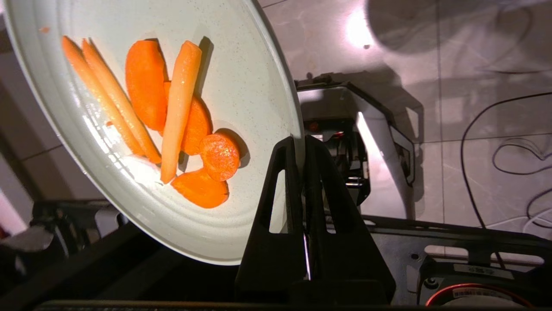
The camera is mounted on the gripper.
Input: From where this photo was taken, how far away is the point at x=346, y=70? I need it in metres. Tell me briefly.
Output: Somewhere near 1.05 metres.
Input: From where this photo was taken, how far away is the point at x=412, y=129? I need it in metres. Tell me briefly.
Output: Somewhere near 1.06 metres.
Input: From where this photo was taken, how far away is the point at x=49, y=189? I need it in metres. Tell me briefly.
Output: Somewhere near 0.74 metres.
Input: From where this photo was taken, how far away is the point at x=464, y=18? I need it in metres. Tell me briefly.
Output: Somewhere near 0.86 metres.
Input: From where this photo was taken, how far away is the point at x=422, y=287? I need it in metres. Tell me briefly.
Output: Somewhere near 0.26 metres.
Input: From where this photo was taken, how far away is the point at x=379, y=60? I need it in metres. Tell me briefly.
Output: Somewhere near 1.00 metres.
